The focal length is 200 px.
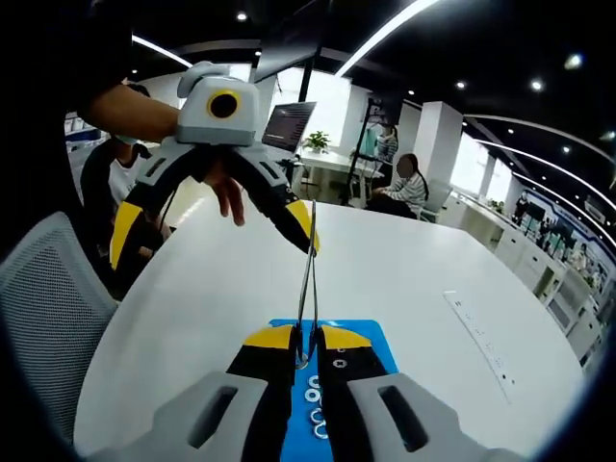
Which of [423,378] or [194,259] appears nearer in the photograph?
[423,378]

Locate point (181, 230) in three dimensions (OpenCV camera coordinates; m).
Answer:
(-0.282, -0.010, 0.383)

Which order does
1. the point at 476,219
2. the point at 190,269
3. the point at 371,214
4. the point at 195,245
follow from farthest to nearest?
the point at 476,219 → the point at 371,214 → the point at 195,245 → the point at 190,269

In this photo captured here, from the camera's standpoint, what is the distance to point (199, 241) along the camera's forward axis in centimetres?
36.5

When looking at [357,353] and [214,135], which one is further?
[214,135]

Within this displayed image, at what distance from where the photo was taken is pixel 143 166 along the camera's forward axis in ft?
0.376

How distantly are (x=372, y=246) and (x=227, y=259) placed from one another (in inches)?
13.23

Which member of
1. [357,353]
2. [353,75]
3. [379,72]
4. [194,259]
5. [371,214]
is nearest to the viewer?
[357,353]

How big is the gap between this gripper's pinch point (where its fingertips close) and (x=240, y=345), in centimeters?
13.2

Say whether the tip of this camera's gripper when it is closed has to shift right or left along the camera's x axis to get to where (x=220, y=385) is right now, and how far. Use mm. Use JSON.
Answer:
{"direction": "left", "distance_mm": 33}

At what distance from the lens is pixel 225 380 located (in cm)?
5.1

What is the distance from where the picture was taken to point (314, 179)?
3091mm

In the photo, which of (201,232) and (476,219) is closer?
(201,232)

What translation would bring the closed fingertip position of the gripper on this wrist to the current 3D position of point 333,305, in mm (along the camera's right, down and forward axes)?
(31, 44, 166)

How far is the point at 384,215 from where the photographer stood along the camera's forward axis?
2.447 ft

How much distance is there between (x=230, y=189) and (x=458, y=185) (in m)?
5.222

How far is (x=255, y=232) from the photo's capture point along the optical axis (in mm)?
441

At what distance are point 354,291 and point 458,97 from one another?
4.448m

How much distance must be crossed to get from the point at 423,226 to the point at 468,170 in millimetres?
4804

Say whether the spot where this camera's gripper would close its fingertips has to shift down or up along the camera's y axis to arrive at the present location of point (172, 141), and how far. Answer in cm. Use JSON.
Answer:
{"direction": "up", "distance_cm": 15.0}

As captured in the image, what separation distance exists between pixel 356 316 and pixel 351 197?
2.235m

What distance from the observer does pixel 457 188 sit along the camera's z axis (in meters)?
3.797

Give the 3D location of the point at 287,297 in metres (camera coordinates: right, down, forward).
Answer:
(-0.033, 0.092, 0.288)

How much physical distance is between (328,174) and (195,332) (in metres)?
2.849

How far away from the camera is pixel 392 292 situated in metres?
0.342

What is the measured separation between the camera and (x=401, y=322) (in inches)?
10.85

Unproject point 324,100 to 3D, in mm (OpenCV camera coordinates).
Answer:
(309, -2782, 3533)
